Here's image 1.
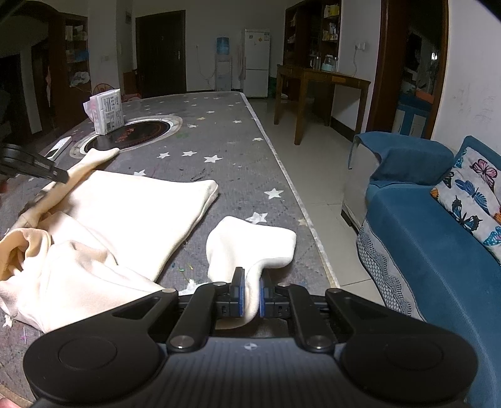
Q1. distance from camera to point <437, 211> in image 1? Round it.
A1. 0.8 meters.

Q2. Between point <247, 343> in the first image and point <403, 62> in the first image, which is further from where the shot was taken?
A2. Point <403, 62> in the first image.

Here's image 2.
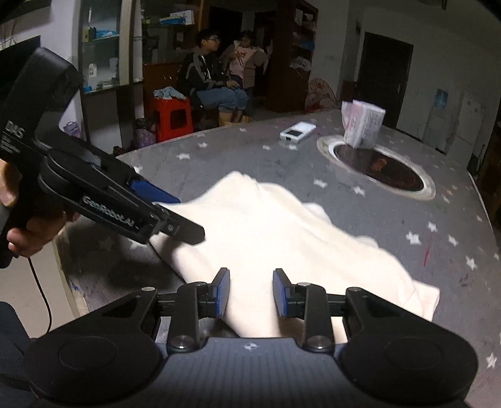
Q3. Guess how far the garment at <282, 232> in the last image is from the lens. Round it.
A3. 0.2 meters.

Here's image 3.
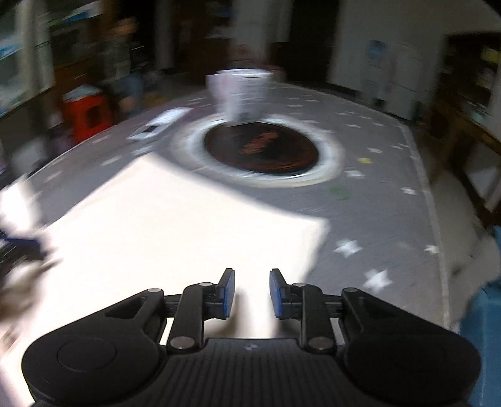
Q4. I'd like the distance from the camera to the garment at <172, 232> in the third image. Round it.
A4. 0.2 meters.

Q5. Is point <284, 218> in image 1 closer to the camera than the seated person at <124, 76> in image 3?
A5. Yes.

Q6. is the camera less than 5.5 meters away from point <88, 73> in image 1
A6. Yes.

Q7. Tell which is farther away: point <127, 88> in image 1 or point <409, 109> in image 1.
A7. Point <127, 88> in image 1.

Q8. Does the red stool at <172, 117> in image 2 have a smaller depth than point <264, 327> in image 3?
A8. No.

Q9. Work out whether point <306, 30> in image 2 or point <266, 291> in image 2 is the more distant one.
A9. Point <306, 30> in image 2.

